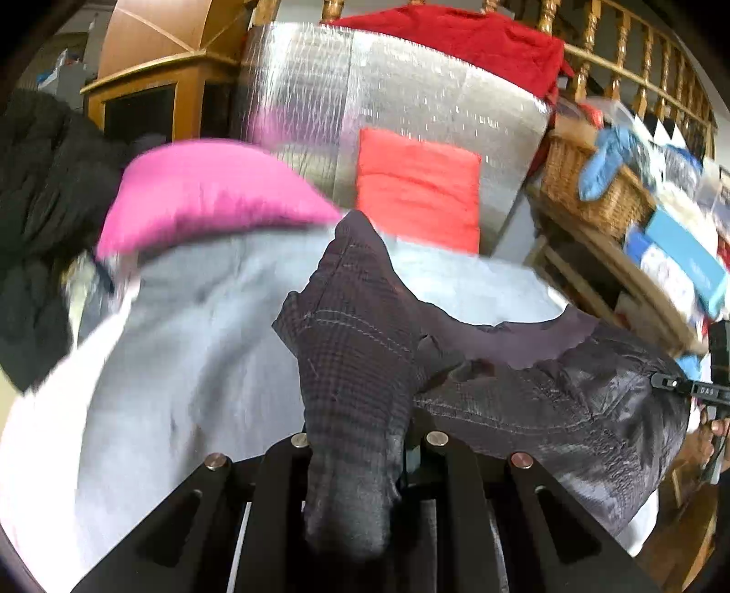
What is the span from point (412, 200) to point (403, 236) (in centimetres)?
11.3

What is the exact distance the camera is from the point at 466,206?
75.1 cm

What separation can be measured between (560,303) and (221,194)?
0.844 meters

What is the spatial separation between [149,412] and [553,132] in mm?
1176

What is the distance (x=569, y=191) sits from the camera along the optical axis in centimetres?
59.1

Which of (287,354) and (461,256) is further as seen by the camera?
(461,256)

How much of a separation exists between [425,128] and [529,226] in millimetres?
592

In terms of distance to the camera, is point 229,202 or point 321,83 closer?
point 229,202

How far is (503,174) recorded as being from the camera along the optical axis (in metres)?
0.798

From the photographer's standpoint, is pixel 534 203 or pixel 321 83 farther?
pixel 534 203

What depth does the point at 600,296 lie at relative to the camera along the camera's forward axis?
79.0cm

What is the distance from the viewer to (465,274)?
0.617 m

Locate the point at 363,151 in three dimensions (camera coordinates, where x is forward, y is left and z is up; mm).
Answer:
(710, 3, 454)

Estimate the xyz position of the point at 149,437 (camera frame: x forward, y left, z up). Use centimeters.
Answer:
(21.6, 23.9, -14.2)

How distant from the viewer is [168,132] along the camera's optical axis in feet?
1.452

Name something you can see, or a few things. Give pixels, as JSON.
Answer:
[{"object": "dark jacket", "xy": [361, 338]}]

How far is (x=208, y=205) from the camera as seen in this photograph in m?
0.312

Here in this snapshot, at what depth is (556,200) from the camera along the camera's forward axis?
65.3 centimetres
